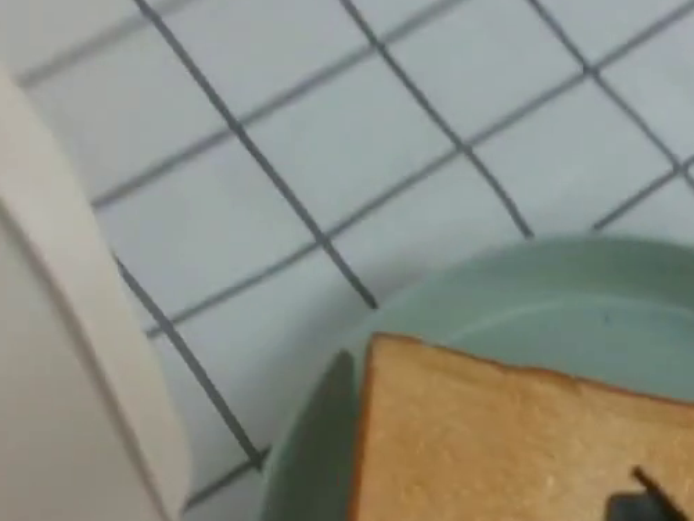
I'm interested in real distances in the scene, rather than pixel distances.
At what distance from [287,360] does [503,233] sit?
74mm

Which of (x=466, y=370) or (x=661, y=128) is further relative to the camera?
(x=661, y=128)

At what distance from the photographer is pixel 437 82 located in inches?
14.66

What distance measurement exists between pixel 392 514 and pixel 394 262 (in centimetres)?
10.1

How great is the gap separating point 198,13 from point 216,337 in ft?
0.332

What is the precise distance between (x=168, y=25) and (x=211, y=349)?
101 millimetres

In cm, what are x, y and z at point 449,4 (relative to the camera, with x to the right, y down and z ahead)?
(3.2, -7.9, 38.4)

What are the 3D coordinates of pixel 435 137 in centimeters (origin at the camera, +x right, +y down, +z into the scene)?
(2.6, -3.6, 36.5)

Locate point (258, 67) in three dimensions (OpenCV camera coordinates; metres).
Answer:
(-0.025, -0.056, 0.368)

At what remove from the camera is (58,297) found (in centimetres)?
14.6

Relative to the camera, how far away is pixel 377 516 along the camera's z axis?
263 mm

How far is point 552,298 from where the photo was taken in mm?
328

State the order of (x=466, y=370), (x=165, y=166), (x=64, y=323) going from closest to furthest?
(x=64, y=323)
(x=466, y=370)
(x=165, y=166)

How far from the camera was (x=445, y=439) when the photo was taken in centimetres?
26.6

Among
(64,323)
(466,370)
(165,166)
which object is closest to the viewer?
(64,323)

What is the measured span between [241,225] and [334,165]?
3.2 cm

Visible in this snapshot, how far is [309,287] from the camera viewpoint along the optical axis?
34.3cm

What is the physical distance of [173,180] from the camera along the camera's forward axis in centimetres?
35.1

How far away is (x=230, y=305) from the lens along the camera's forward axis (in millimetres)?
337

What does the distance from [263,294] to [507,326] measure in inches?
2.62

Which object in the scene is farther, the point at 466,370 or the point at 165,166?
the point at 165,166

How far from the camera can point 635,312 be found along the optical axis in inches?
12.94
